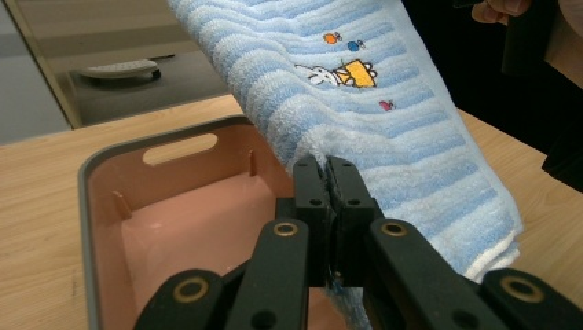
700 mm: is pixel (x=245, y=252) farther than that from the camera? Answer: No
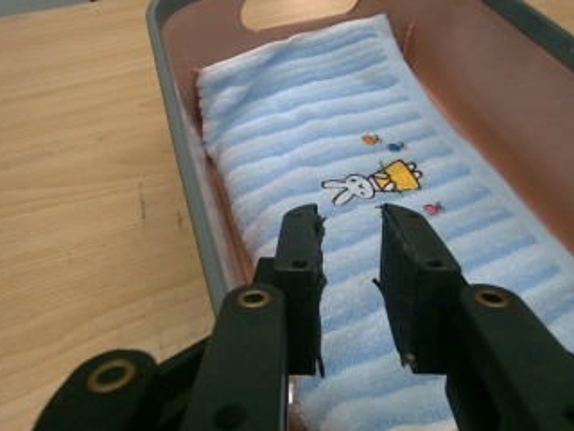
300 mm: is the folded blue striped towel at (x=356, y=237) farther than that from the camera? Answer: No
